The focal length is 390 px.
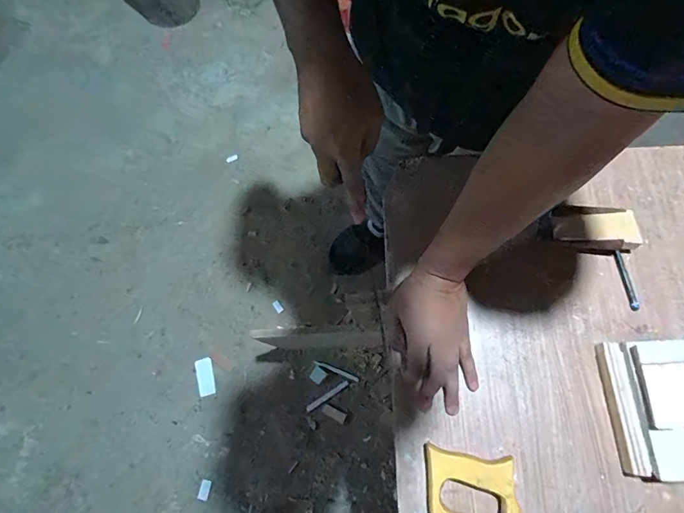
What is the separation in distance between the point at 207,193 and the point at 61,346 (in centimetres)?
66.7

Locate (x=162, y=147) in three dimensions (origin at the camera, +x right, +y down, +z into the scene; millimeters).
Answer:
(-659, -402, 1477)

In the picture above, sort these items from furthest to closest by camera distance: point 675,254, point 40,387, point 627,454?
1. point 40,387
2. point 675,254
3. point 627,454

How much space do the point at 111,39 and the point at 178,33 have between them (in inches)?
11.67

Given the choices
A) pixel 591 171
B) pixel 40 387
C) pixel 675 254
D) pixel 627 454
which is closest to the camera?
pixel 591 171

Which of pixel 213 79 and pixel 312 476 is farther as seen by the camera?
pixel 213 79

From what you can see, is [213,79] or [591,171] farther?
[213,79]

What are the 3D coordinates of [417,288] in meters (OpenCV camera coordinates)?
(0.089, 0.038, 0.456)

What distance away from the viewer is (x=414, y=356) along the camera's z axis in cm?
43.7

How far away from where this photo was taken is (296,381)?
1198 millimetres

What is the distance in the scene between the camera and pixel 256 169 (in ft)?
4.652

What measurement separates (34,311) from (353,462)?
1.116 meters

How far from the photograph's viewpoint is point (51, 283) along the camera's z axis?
1.352 m

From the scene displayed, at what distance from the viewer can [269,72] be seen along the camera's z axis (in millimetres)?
1544

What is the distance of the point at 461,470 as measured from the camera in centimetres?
41.7

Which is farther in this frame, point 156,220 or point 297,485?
point 156,220

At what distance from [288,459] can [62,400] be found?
0.717 metres

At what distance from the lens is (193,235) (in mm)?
1374

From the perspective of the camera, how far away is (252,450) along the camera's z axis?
45.30 inches

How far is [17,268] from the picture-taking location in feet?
4.565

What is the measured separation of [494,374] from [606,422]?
131mm

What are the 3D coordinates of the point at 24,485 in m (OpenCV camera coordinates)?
(-0.902, 0.652, 1.151)

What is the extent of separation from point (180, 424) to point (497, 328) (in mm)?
1042
